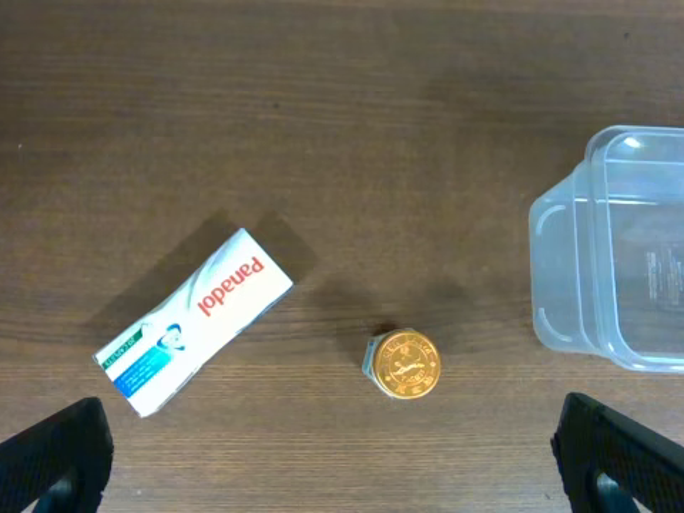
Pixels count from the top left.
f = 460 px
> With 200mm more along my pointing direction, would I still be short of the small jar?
nope
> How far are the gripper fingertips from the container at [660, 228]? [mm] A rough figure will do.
About 358mm from the container at [660, 228].
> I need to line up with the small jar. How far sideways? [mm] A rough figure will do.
Around 37mm right.
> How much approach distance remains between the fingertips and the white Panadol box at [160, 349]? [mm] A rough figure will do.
155mm from the fingertips.
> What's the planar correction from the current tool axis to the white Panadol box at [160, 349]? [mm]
The gripper should go 107mm left and 100mm down.
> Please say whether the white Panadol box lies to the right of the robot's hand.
nope
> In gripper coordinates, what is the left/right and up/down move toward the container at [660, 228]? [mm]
Move 245mm right and 62mm down.
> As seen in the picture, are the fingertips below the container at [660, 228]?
Yep.
